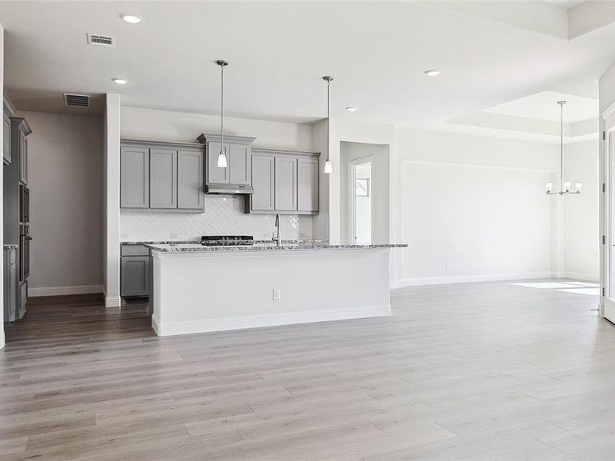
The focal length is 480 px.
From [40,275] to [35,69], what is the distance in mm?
3465

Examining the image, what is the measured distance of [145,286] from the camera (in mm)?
6800

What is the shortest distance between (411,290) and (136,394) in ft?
19.3

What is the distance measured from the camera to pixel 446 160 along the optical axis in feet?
30.2

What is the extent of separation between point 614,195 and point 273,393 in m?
4.49

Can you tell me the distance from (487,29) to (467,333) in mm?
2882

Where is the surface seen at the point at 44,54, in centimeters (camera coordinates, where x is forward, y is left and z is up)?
(488, 269, 180)

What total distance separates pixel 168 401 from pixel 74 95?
5022 mm

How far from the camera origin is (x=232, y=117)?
7.75 metres

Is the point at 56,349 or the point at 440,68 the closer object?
the point at 56,349

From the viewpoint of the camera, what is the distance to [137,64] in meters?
5.22

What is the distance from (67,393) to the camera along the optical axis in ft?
9.93

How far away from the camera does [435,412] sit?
9.05 ft

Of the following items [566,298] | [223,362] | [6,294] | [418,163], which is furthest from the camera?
[418,163]

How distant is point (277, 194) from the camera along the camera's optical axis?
25.7ft

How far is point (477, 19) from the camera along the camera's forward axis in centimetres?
419

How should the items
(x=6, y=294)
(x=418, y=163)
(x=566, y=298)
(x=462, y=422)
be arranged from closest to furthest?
(x=462, y=422)
(x=6, y=294)
(x=566, y=298)
(x=418, y=163)

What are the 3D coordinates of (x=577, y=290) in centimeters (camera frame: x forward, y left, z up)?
(825, -455, -101)

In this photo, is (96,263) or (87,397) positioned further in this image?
(96,263)

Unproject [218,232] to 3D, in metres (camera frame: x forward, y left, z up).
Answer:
(7.69, 1.42, -0.03)

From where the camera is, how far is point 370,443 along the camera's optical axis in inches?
93.0

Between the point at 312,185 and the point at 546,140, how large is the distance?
5427 mm

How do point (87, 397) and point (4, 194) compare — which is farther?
point (4, 194)
